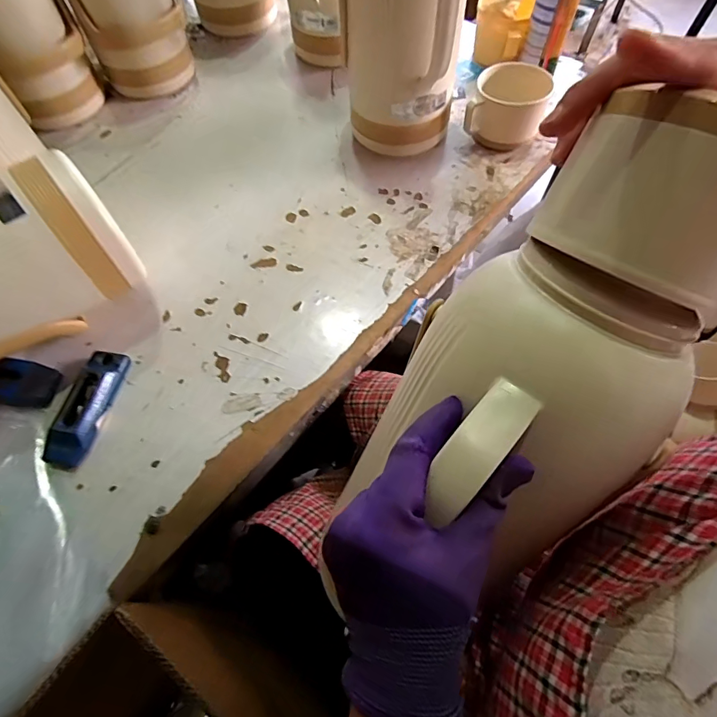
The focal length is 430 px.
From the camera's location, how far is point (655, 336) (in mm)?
203

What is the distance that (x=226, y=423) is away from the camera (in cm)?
47.2

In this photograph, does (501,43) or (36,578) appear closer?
(36,578)

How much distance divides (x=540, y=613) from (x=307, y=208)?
1.846 feet

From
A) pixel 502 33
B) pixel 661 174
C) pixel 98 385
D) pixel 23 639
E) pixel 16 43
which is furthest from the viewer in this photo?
pixel 502 33

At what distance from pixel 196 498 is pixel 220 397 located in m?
0.11

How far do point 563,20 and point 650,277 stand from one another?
0.70 meters

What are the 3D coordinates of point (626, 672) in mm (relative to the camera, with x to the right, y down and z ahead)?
(124, 145, 197)

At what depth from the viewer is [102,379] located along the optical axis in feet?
1.57

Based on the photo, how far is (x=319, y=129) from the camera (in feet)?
2.34

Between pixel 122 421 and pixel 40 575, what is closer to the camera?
pixel 40 575

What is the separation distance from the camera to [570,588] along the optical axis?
0.832 ft

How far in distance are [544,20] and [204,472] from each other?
82.1 cm

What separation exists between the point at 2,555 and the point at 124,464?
0.413 ft

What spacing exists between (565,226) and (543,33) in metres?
0.69

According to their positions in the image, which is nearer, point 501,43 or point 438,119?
point 438,119

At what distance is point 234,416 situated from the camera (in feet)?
1.56

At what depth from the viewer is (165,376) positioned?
501mm

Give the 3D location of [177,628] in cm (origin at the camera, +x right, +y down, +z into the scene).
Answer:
(-17.4, 25.9, 41.0)

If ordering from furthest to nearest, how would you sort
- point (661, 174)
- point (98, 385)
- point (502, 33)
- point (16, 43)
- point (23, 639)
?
point (502, 33), point (16, 43), point (98, 385), point (23, 639), point (661, 174)

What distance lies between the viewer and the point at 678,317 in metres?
0.20

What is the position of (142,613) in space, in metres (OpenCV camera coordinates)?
(-0.198, 0.233, 0.390)

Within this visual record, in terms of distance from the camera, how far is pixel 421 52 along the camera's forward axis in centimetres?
54.7
